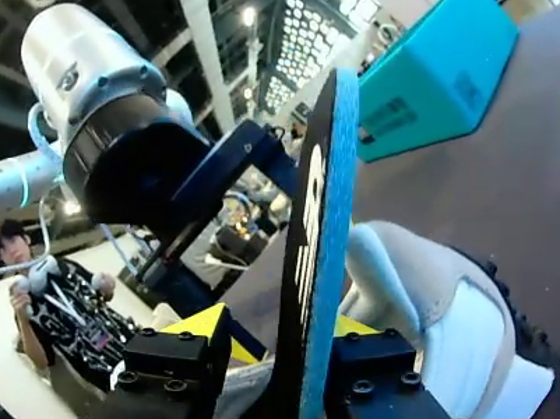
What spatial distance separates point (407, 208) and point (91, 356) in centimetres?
121.6

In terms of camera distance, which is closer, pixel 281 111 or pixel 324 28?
pixel 324 28

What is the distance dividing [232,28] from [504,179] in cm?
753.7

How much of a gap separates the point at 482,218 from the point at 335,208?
212mm

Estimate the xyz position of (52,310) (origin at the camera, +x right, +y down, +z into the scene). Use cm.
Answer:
(-92.8, 43.0, 89.0)

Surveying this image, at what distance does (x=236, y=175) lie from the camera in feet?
0.55

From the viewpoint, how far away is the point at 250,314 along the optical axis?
0.54 metres

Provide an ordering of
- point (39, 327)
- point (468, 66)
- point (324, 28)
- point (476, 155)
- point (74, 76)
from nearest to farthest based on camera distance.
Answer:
point (74, 76) < point (476, 155) < point (468, 66) < point (39, 327) < point (324, 28)

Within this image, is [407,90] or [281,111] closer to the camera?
[407,90]

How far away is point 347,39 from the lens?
578.2 centimetres

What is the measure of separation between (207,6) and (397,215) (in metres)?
6.64

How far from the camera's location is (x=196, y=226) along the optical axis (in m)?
0.18

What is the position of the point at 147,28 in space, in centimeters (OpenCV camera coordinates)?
(-273.9, -374.0, 481.1)

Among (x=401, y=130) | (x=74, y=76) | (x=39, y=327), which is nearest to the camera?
(x=74, y=76)

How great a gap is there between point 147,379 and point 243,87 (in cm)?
785.2

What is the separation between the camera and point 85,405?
5.666ft

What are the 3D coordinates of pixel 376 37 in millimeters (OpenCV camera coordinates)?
(2156, -3764, 5427)

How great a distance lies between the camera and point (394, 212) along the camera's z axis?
0.36 m

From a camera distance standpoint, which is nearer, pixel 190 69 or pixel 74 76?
pixel 74 76

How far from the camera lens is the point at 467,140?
31.2cm

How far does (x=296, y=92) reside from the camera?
686.4 centimetres

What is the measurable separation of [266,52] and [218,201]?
7.87 m

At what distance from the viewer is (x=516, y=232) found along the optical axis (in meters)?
0.16
